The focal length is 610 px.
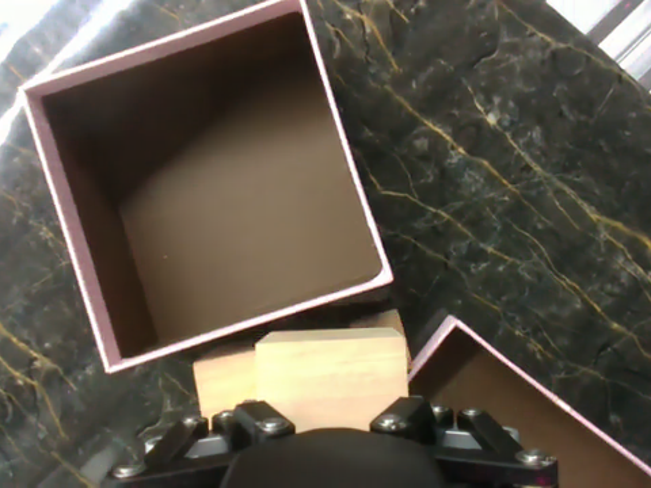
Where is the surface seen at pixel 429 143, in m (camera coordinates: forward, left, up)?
(0.356, -0.061, 0.059)

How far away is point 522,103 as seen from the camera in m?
0.352

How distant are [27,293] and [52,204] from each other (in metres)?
0.056

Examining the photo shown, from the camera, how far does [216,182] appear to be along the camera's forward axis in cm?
36.3

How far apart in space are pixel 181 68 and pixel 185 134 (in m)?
0.048

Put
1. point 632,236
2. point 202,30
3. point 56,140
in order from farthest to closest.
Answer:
1. point 632,236
2. point 56,140
3. point 202,30

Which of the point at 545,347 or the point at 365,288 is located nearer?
the point at 365,288

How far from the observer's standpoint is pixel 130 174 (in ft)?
1.204

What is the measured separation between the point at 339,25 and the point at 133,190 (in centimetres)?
15.6

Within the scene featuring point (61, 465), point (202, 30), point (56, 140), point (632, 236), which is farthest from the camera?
point (61, 465)

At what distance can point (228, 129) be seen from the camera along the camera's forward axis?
14.25 inches

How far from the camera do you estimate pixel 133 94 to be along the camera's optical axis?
335 mm

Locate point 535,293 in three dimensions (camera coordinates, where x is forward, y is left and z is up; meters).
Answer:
(0.352, -0.121, -0.029)

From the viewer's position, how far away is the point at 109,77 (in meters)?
0.307

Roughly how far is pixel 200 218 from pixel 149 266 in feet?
0.134

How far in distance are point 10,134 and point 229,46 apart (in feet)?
0.508

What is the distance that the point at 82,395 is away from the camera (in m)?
0.373

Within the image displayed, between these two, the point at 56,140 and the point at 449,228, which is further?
the point at 449,228

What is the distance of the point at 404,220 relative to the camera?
35.7 cm

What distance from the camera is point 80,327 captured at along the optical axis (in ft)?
1.222

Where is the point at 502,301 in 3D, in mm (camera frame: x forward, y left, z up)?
(353, -103, -33)

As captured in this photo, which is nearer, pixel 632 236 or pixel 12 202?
pixel 632 236

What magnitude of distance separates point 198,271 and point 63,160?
0.313 feet
